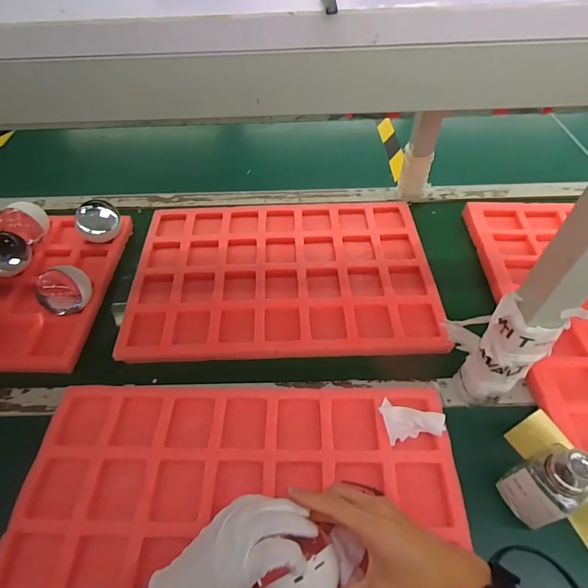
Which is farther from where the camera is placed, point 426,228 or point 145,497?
point 426,228

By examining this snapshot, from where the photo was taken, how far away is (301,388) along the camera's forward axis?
0.531 meters

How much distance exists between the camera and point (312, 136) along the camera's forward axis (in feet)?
3.274

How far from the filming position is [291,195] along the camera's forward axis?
32.22 inches

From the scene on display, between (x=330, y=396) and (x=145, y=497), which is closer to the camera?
(x=145, y=497)

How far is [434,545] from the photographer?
1.168ft

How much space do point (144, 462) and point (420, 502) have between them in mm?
318

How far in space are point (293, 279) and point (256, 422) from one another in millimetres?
247

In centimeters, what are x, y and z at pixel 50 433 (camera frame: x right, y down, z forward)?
(-29.5, 16.8, 47.4)

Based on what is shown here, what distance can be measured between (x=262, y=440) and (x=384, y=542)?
179 millimetres

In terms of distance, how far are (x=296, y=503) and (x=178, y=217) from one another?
54.2 centimetres

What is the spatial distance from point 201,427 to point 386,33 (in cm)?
44.1

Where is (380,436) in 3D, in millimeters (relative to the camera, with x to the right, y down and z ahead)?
(105, 172, 483)

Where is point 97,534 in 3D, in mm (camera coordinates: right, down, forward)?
(-210, 257, 422)

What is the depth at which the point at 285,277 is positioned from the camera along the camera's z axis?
657mm

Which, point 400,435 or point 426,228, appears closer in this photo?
point 400,435

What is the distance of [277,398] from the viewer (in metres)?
0.512

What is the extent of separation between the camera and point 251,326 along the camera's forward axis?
589mm

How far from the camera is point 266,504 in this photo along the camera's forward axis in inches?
14.43

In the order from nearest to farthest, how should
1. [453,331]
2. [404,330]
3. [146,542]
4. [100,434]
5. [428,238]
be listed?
[146,542]
[100,434]
[453,331]
[404,330]
[428,238]

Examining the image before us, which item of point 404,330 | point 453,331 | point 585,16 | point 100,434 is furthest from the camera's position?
point 404,330

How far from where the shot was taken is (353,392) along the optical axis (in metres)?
0.524

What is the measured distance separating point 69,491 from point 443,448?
429 mm
